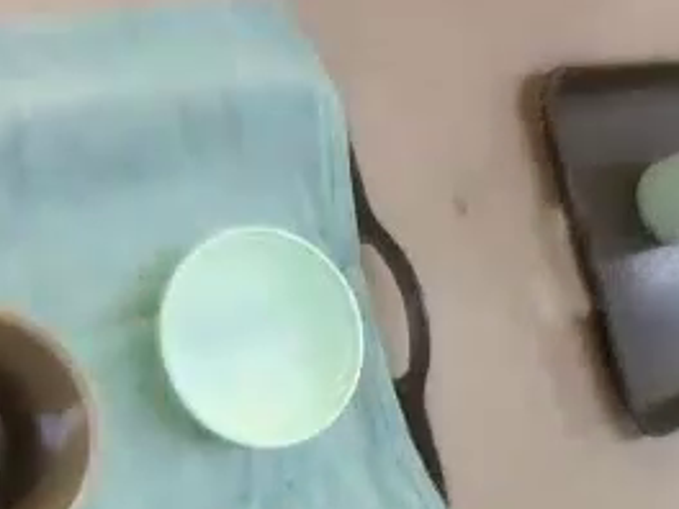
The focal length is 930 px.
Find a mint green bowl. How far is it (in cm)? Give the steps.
Pixel: (261, 320)
Edge pixels: (246, 230), (277, 446)
Apparent span = √((277 - 246)² + (446 - 230)²) = 218 px
Real span ≈ 11.2 cm
Depth = focal length × real span / apparent span = 930 × 11.2 / 218 = 47.8 cm
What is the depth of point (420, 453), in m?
0.561
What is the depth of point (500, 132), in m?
0.657
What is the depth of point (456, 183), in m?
0.628
